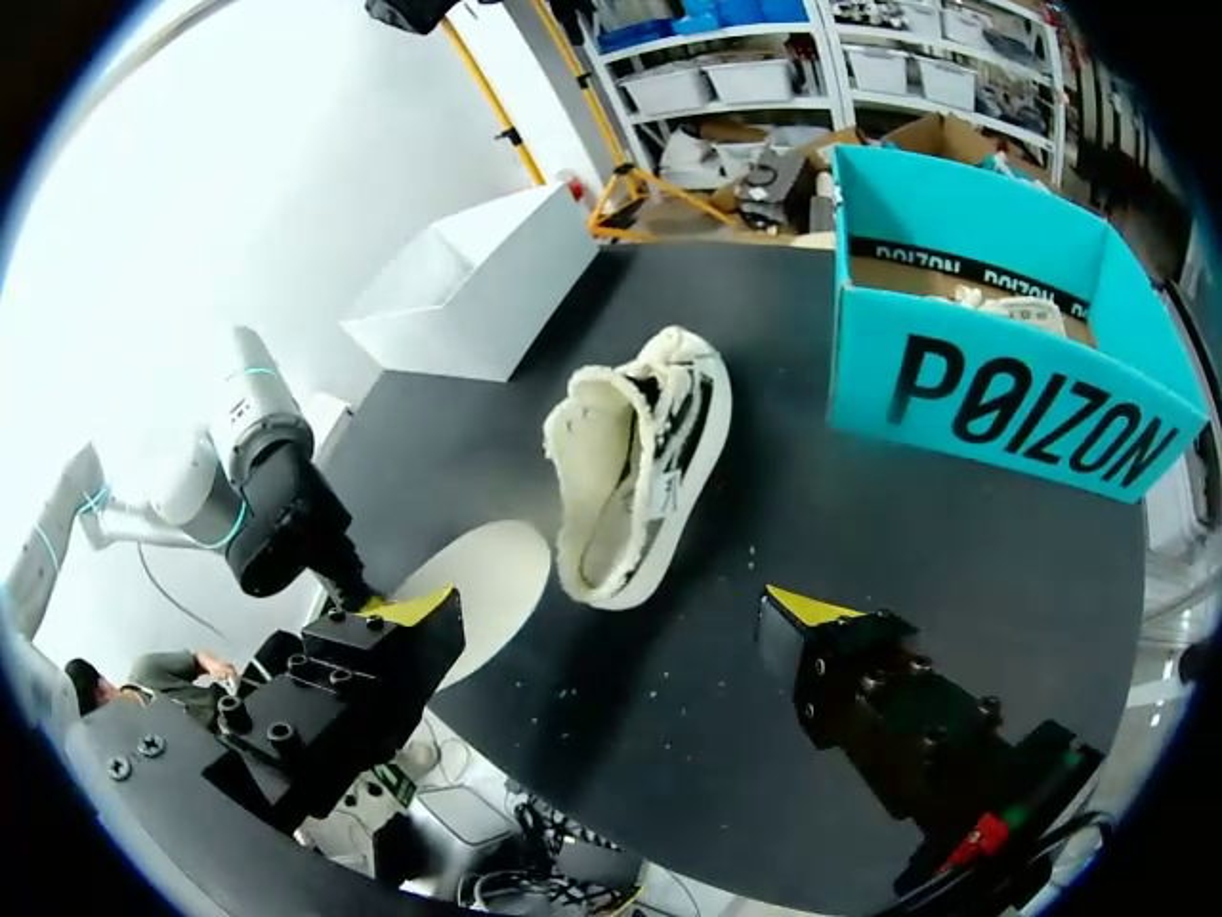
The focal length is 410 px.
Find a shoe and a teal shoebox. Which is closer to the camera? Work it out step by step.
Shoe: at (642, 488), depth ≈ 26.3 cm
Teal shoebox: at (909, 214), depth ≈ 31.1 cm
Comparison: 26.3 < 31.1
Closer to the camera: shoe
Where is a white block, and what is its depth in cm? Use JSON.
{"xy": [468, 295], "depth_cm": 43.0}
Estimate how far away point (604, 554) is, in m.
0.306
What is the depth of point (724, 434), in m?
0.346
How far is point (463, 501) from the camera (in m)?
0.436
